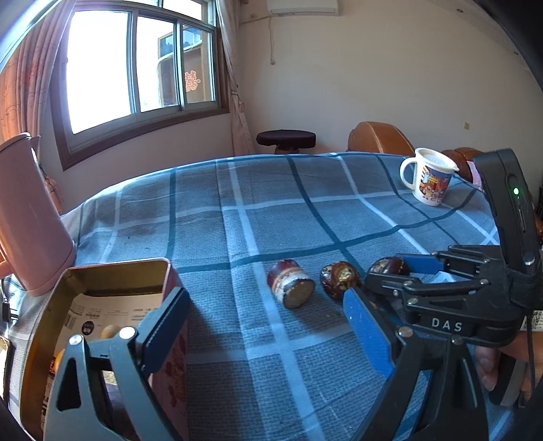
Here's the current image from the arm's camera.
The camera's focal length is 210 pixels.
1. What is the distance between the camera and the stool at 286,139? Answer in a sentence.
It's 181.3 centimetres away.
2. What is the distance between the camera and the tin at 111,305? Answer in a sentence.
It's 16.6 centimetres away.
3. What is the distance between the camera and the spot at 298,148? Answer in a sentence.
It's 189.4 centimetres away.
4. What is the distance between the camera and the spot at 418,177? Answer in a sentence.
It's 32.1 centimetres away.
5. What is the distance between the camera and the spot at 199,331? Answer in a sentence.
It's 15.5 centimetres away.
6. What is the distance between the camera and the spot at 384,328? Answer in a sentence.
It's 7.0 centimetres away.
